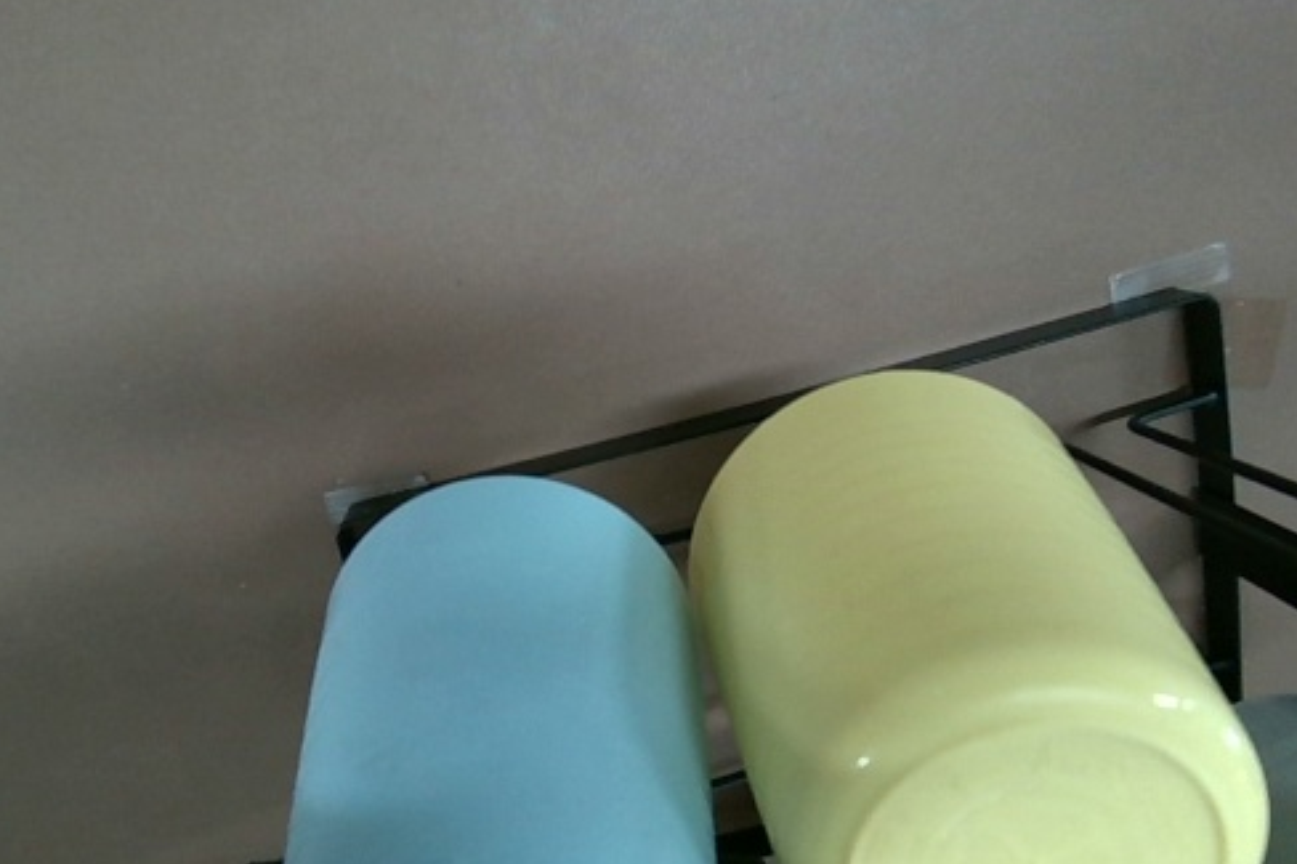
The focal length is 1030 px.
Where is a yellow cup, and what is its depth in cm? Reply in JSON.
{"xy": [1003, 769], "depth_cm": 11.6}
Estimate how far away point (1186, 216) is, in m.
0.259
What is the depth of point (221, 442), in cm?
26.4
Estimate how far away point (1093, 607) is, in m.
0.121
